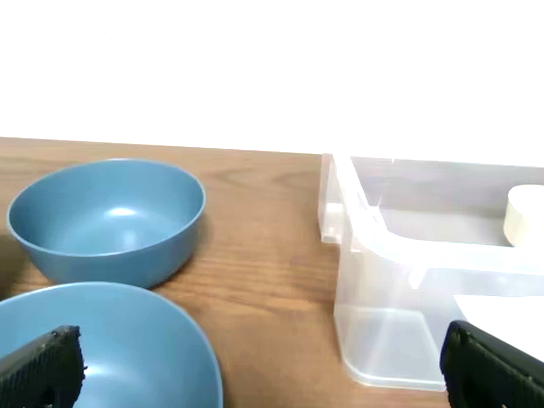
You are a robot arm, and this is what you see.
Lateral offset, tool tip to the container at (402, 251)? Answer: 75 mm right.
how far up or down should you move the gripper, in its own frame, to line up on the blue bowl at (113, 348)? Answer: Go 130 mm down.
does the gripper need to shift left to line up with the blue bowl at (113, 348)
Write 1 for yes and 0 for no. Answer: 1
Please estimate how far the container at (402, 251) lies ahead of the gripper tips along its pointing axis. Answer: About 90 mm.
